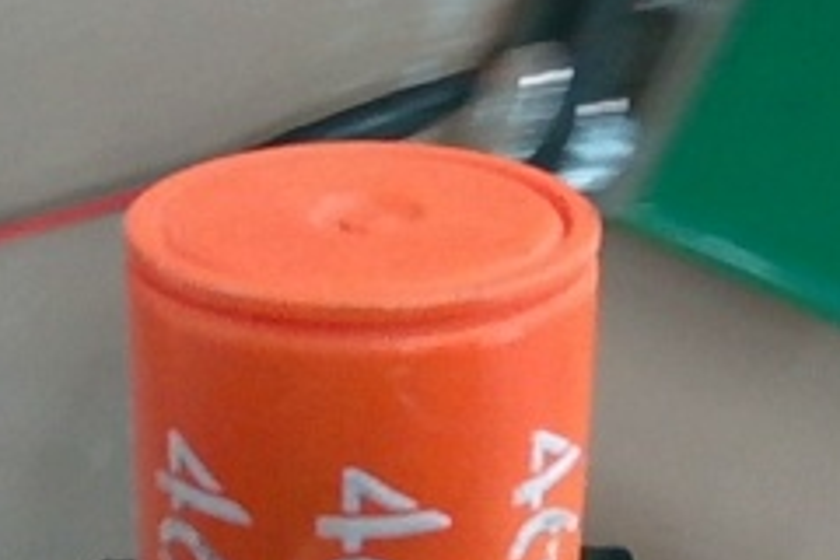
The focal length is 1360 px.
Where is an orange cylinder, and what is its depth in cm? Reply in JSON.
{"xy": [362, 316], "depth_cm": 11.2}
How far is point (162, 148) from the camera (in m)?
0.301
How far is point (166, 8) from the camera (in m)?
0.295
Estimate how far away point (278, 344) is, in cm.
11.3
